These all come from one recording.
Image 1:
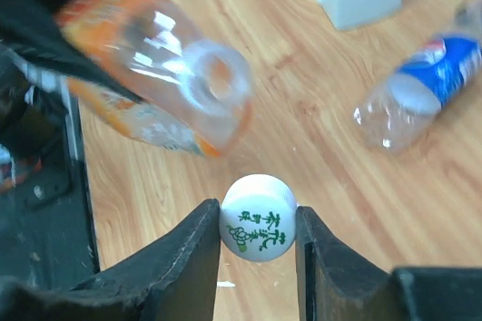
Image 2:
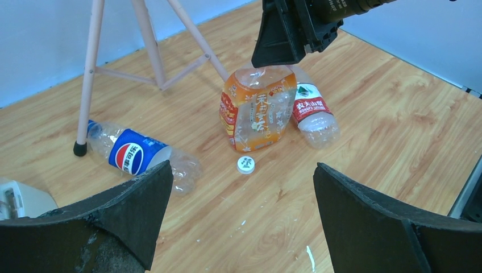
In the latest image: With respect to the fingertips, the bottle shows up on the left side of the frame.
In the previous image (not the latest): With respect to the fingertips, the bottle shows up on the right side of the frame.
